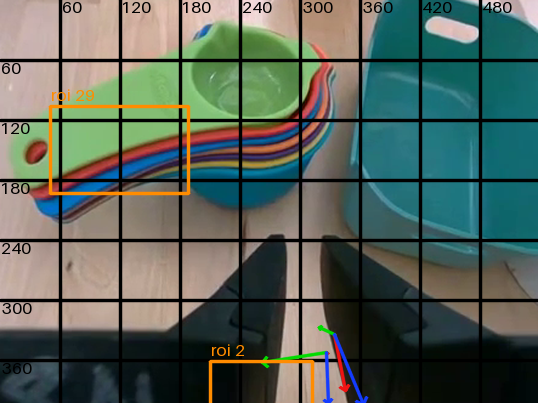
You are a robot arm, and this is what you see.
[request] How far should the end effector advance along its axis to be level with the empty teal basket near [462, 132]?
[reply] 6.4 inches more.
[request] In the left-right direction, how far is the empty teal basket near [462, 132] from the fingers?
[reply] For the empty teal basket near [462, 132]: 4.8 inches right.
